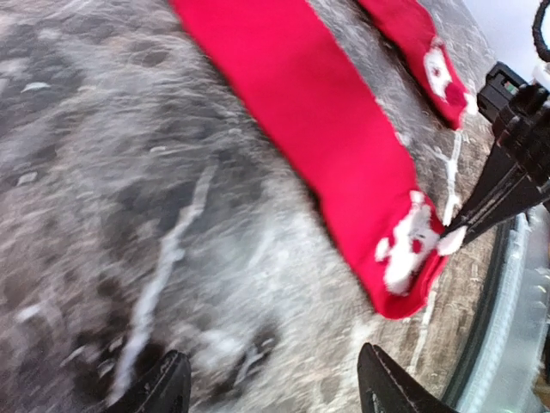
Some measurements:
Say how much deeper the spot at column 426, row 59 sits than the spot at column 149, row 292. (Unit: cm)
10.6
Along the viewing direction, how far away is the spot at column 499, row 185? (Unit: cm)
12.2
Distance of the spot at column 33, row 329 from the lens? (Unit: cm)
7.3
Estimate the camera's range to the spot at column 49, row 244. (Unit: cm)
8.0
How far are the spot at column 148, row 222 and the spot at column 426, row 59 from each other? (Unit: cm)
24.1
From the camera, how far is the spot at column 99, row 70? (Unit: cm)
9.3
